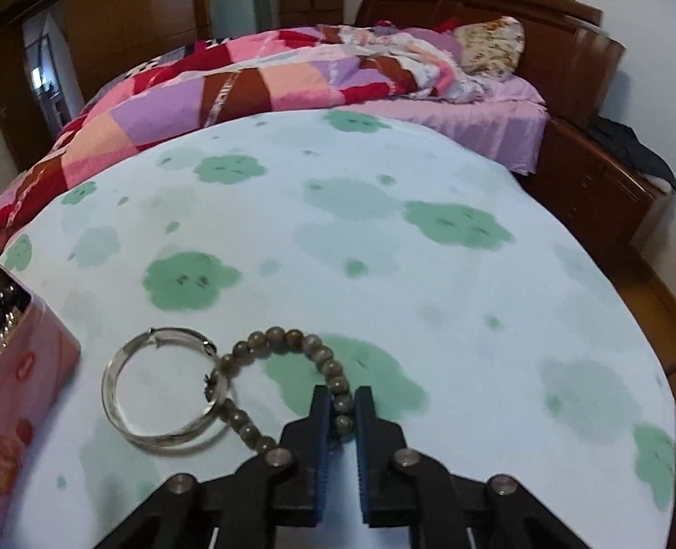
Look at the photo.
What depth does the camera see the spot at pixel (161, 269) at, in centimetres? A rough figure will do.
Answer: 18 cm, roughly.
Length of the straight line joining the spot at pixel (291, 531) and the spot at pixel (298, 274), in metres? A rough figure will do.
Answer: Straight line: 0.12 m.
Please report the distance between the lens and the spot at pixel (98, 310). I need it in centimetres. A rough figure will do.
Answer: Roughly 16 cm.
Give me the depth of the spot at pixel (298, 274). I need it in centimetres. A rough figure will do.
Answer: 17 cm.
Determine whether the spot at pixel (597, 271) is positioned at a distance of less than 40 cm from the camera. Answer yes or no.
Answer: Yes.
